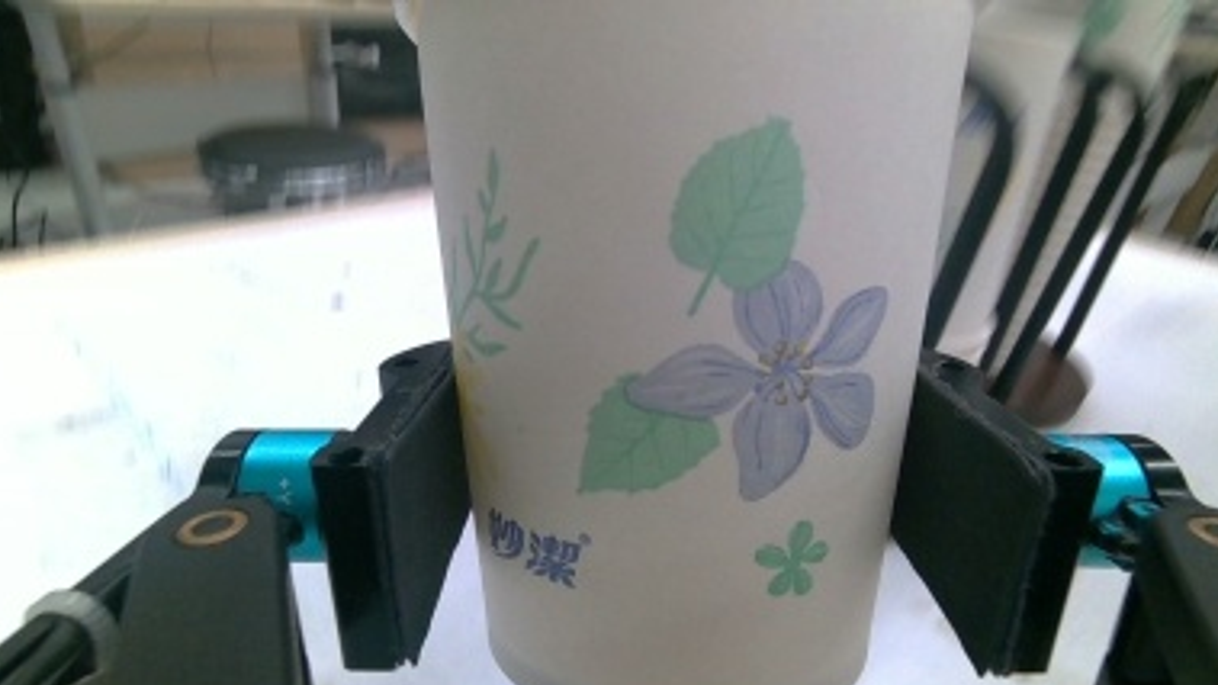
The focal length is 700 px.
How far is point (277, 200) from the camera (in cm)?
114.3
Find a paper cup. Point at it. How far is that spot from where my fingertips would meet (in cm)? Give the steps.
Where the fingertips would meet: pixel (667, 432), depth ≈ 11.4 cm
Paper cup: pixel (689, 146), depth ≈ 6.7 cm
Forward = object depth - fingertip depth = 6.7 - 11.4 = -4.7 cm
Right of the fingertips ≈ -0.2 cm
Down from the fingertips ≈ -3.0 cm
Distance = √(forward² + right² + down²) = √((-4.7)² + (-0.2)² + (-3.0)²) = 5.6 cm
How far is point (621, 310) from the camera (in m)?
0.073
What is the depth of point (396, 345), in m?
0.272
